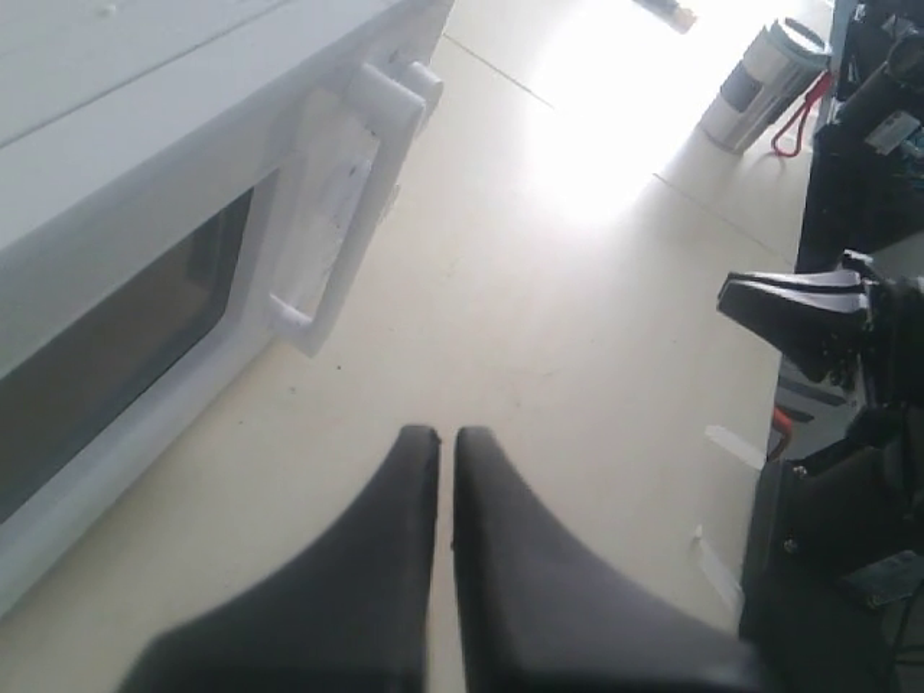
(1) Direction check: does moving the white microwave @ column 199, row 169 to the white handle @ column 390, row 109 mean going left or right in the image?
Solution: right
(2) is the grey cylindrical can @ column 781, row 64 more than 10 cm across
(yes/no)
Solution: no
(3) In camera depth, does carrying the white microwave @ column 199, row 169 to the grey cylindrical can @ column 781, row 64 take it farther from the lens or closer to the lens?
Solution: farther
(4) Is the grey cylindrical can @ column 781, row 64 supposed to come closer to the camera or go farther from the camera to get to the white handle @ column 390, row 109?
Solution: closer
